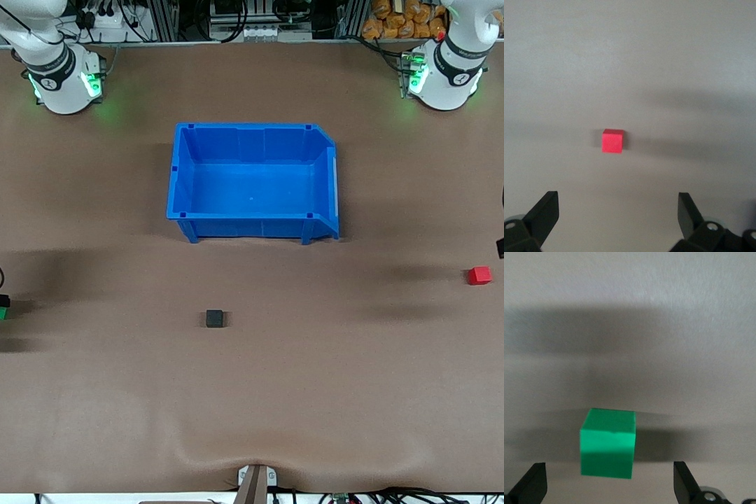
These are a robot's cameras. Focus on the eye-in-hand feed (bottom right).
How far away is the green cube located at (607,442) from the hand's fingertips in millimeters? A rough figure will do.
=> 33 mm.
